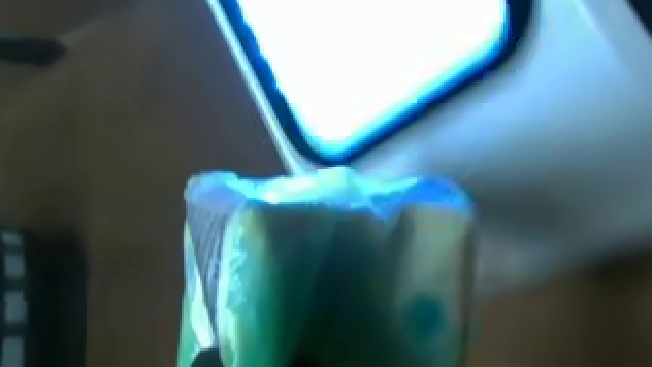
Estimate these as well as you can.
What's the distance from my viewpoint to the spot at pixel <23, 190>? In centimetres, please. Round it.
approx. 66 centimetres
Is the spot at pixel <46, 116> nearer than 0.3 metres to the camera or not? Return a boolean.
false
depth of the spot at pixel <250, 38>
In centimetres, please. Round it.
approx. 16 centimetres
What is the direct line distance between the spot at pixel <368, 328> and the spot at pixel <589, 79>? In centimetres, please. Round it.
approx. 5 centimetres
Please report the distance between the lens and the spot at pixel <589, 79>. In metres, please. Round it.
approx. 0.11 metres
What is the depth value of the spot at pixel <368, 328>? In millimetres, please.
approx. 94 millimetres
